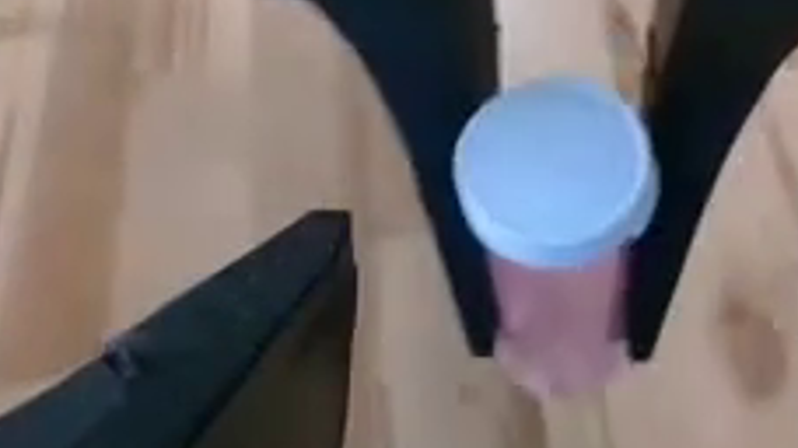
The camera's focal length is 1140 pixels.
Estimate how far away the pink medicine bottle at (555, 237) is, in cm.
14.5
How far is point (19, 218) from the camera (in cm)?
39.0
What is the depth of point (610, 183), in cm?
14.6
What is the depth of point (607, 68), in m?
0.408
